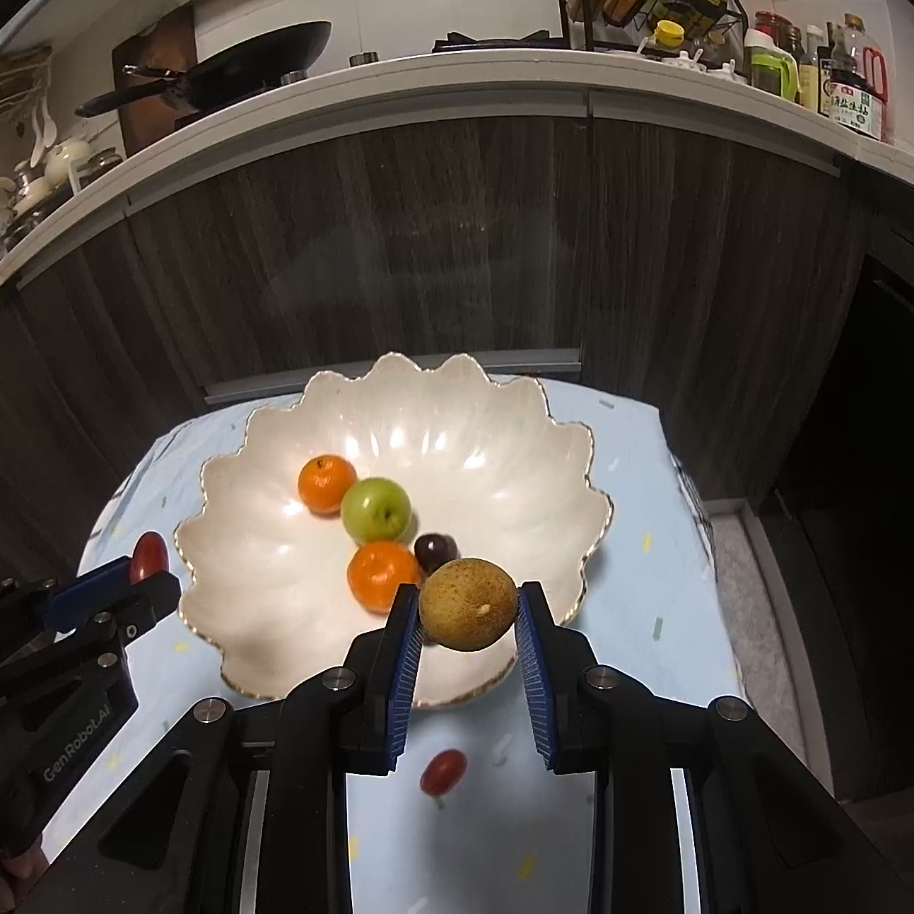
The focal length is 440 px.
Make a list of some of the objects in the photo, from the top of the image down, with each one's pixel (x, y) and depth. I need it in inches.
1. white scalloped bowl: [480, 461], 13.6 in
2. green apple: [375, 509], 11.2 in
3. dark purple fruit: [432, 551], 10.9 in

